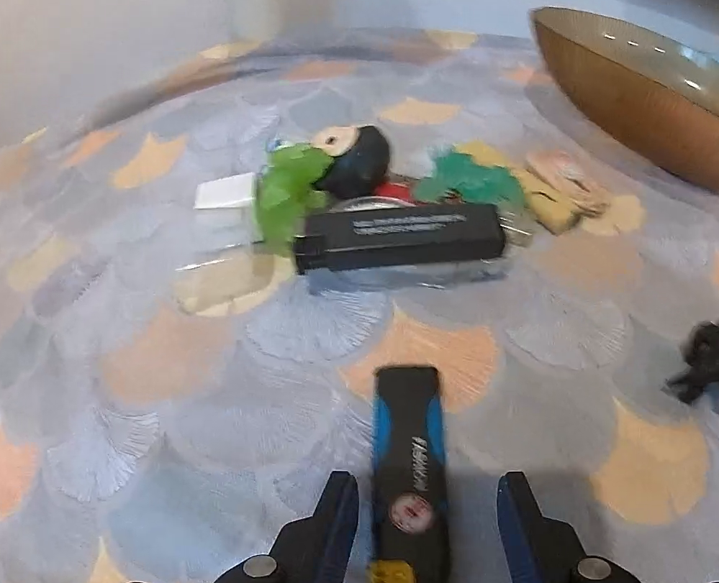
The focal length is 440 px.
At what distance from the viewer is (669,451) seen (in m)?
0.122

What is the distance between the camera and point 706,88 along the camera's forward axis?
0.310 m

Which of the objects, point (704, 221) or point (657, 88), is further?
point (704, 221)

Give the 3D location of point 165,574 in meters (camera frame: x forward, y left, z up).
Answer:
(0.107, 0.064, -0.082)

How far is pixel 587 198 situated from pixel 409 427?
0.539 ft

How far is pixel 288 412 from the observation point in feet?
0.473

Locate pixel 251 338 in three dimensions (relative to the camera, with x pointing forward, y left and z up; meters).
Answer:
(0.166, 0.042, -0.017)

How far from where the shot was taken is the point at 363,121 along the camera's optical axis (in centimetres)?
28.3

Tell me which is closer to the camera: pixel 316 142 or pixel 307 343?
pixel 307 343

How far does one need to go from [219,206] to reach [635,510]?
0.650ft

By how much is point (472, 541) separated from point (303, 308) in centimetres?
10.7

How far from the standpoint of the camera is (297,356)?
6.29 inches

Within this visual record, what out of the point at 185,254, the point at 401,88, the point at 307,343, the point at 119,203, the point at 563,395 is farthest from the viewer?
the point at 401,88

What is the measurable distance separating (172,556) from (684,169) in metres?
0.316

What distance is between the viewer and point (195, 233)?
0.213 m

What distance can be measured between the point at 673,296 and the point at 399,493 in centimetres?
16.0

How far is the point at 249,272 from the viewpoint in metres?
0.191

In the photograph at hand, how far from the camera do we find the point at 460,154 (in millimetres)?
206

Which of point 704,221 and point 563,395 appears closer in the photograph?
point 563,395

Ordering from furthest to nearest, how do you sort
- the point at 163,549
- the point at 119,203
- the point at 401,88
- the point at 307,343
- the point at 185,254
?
the point at 401,88
the point at 119,203
the point at 185,254
the point at 307,343
the point at 163,549

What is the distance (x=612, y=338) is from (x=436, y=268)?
80 mm

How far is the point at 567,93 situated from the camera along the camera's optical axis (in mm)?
258

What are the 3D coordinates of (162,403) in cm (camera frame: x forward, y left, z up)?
(14.9, 7.4, -3.8)
